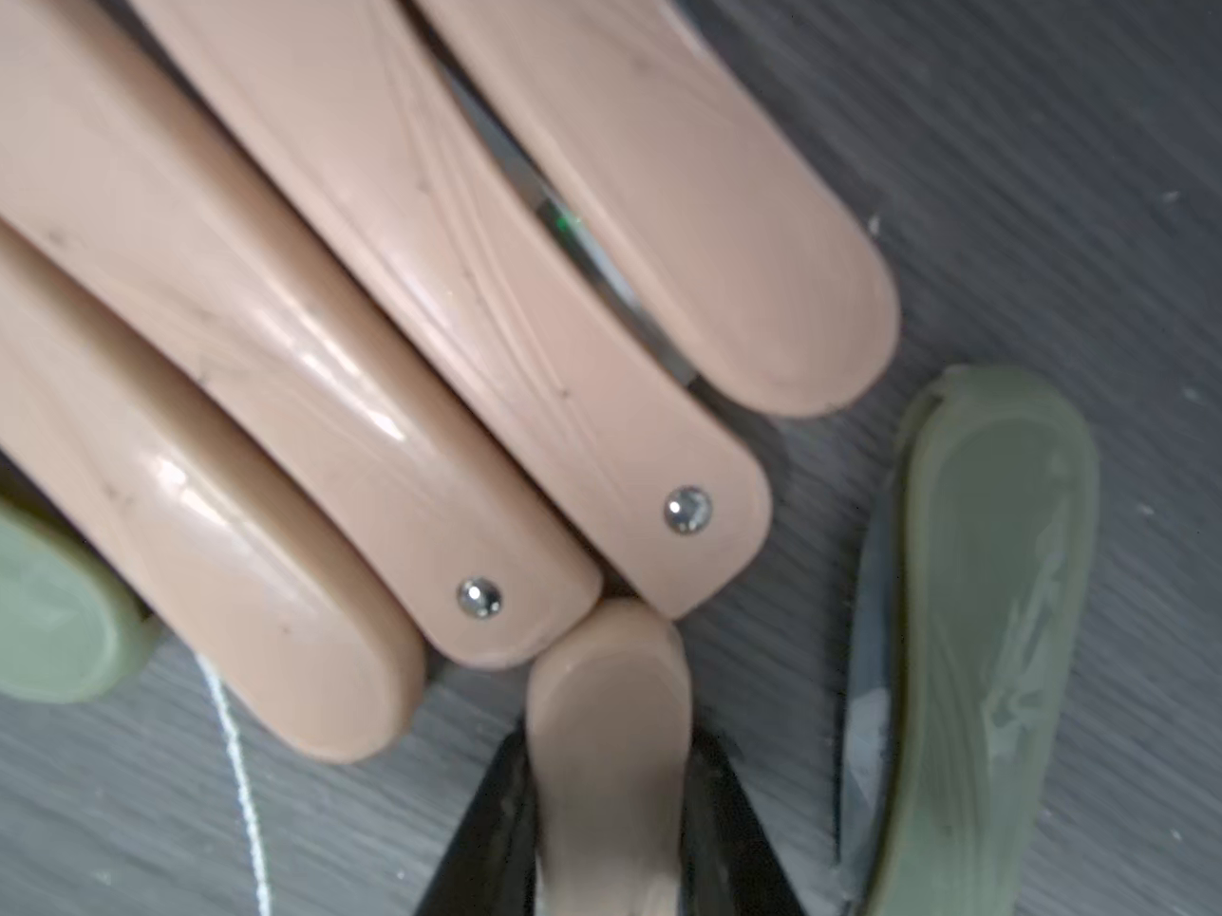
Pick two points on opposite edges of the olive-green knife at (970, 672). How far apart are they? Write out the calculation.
True size ≈ 3.0 cm
Opposite edges: (851, 647), (1063, 692)
Size in pixels = √((1063 - 851)² + (692 - 647)²) = 217 px
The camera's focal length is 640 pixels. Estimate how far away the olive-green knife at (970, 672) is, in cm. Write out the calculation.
Depth = focal length × true size / size in pixels = 640 × 3.0 / 217 = 8.8 cm
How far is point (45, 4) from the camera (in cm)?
6.1
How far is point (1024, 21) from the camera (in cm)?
7.0
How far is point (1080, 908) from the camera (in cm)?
10.3
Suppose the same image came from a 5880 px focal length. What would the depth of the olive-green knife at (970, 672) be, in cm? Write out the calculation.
Depth = focal length × true size / size in pixels = 5880 × 3.0 / 217 = 81.3 cm
